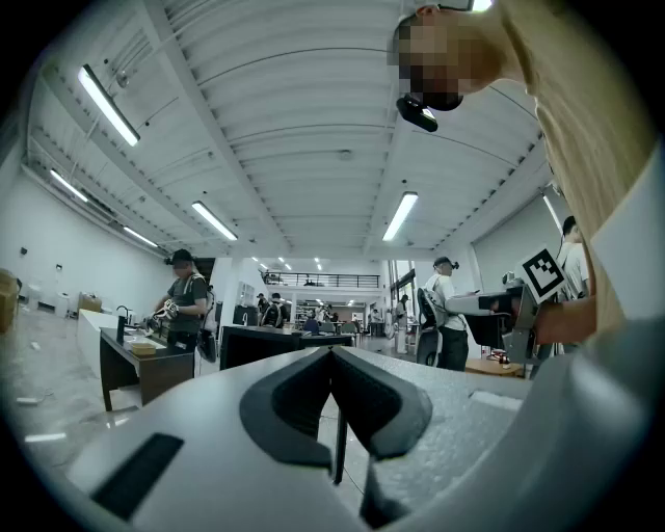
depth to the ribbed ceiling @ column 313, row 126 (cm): 130
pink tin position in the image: can't see any pink tin
